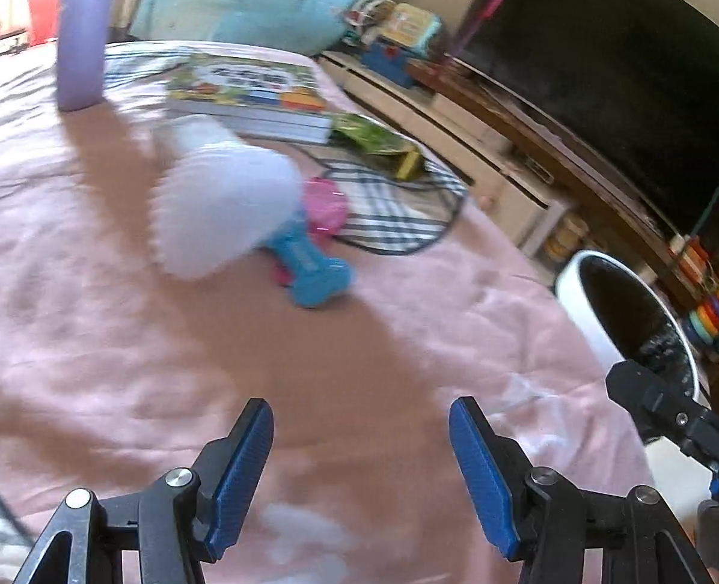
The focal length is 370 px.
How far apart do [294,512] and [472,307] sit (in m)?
0.177

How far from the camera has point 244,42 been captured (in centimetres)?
118.1

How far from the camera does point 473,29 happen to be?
1044 mm

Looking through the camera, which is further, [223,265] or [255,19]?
[255,19]

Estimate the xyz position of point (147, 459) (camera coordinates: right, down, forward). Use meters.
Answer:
(-0.087, 0.067, 0.123)

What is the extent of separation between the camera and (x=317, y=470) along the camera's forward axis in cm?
14.6

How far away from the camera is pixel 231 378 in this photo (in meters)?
0.161

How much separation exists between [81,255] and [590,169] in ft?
4.060

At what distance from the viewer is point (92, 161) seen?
22.3cm

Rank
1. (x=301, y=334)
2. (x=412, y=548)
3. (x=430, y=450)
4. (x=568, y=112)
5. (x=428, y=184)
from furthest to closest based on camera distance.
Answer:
(x=568, y=112) → (x=428, y=184) → (x=301, y=334) → (x=430, y=450) → (x=412, y=548)

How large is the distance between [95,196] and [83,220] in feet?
0.084

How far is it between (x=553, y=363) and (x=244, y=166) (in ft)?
0.777

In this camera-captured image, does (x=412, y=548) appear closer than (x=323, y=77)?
Yes

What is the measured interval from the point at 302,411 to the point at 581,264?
0.315 m

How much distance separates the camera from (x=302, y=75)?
1.297 feet

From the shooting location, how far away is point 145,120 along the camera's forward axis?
0.280 m

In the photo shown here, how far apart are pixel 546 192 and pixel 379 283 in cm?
102.1

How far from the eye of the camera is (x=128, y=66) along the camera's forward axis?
34.5cm

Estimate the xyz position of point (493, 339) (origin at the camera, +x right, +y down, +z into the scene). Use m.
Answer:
(0.089, 0.031, 0.235)

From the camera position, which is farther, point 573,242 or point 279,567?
point 573,242

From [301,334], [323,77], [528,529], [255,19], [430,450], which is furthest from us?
[255,19]

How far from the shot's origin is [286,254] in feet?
0.698

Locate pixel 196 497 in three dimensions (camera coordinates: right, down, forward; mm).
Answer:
(-37, 45, 68)
